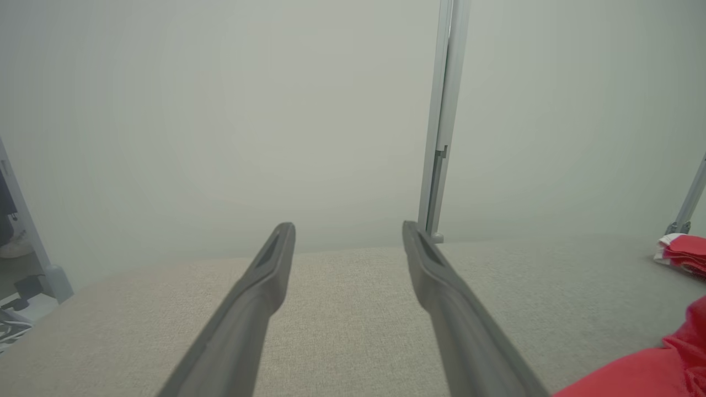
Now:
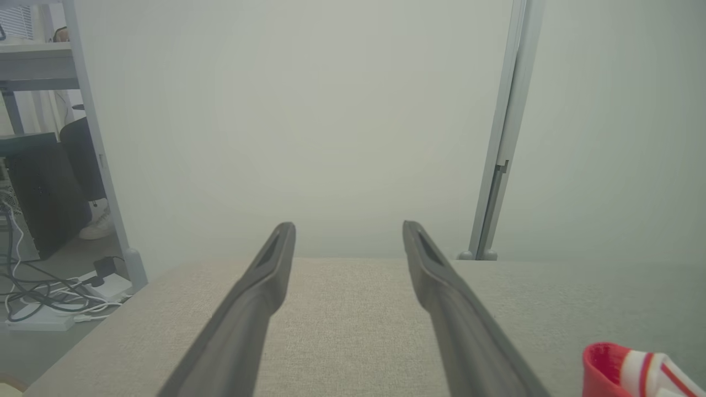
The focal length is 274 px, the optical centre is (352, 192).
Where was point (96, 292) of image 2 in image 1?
[20, 316]
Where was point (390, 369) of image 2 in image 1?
[320, 367]
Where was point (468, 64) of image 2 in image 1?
[403, 51]
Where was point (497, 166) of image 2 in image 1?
[437, 152]
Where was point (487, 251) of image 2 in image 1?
[434, 234]
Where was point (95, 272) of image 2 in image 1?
[17, 294]
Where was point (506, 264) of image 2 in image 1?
[445, 246]
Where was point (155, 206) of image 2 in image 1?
[74, 215]
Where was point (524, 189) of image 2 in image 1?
[463, 172]
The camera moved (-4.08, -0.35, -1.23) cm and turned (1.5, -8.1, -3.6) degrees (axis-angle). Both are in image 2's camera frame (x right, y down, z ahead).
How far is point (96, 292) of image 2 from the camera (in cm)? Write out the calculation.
Match in image 1: (20, 316)
Lens distortion: too large to triangulate
Depth by eye ~ 98.9 cm
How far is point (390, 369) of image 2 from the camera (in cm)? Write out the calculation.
Match in image 1: (320, 367)
Lens distortion: small
Without the rotation = (320, 367) rotated by (-1.5, 8.1, 3.6) degrees = (347, 374)
Parallax in x = 347 - 390 = -43 px
Pixels from centre = 347 - 352 = -5 px
Depth = (focal length * move right - pixels from centre * move ahead) / parallax = (274 * (-4.08) - (-5) * (-1.23)) / (-43) = (-1117.92 - 6.15) / (-43) = -1124.07 / (-43) = 26.1 cm
